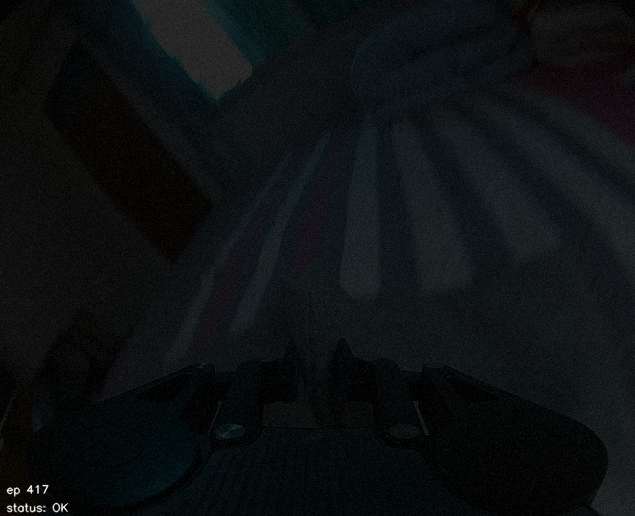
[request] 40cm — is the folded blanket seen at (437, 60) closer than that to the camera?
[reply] no
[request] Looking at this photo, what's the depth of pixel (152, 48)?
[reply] around 125.4cm
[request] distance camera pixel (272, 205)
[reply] around 82.0cm
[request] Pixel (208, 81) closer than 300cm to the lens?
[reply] yes
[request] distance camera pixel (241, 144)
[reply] around 167.9cm
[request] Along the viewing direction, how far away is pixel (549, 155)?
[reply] around 29.9cm
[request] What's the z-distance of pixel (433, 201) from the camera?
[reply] around 39.1cm
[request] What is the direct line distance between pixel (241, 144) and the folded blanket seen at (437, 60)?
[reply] around 135.6cm
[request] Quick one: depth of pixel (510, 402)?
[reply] around 6.1cm
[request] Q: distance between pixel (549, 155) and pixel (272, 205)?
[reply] around 69.0cm
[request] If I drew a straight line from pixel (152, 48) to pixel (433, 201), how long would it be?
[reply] around 201.0cm
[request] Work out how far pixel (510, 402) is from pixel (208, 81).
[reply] around 215.4cm
